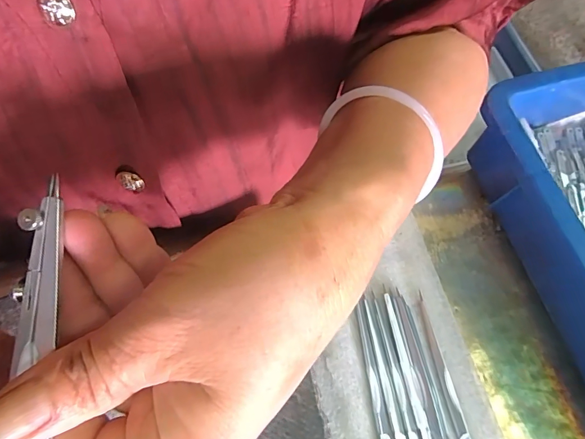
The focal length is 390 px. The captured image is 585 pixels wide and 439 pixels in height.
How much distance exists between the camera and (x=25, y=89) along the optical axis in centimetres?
15.3

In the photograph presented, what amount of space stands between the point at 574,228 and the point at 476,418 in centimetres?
13.6

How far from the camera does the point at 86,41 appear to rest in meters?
0.146

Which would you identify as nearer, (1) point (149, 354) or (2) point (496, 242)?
(1) point (149, 354)

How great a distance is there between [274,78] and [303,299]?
0.451 feet

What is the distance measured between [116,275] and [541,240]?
0.252m

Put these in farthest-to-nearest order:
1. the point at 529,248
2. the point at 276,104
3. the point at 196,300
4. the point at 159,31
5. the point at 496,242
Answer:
the point at 496,242 → the point at 529,248 → the point at 276,104 → the point at 159,31 → the point at 196,300

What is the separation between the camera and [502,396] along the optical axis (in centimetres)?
27.4

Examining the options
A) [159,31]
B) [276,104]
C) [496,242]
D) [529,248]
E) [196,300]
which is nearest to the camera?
[196,300]

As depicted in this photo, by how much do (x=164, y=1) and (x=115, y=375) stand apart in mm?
142

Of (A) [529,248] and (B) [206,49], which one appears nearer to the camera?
(B) [206,49]

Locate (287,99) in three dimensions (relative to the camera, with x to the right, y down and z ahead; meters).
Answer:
(-0.004, -0.073, 0.228)

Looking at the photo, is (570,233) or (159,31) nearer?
(159,31)

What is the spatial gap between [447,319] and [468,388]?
45 millimetres

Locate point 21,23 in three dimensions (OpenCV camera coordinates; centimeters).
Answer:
(-10.5, -7.5, 13.9)

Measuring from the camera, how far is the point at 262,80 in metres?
0.198

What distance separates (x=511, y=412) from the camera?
272 mm

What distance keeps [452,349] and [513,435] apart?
2.37 inches

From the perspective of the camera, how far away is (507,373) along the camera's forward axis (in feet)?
0.916

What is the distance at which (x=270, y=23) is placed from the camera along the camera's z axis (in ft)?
0.567

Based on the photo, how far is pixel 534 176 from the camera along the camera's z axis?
0.242m

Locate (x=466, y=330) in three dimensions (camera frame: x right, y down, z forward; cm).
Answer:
(12.3, 7.8, 28.6)

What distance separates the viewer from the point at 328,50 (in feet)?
0.704
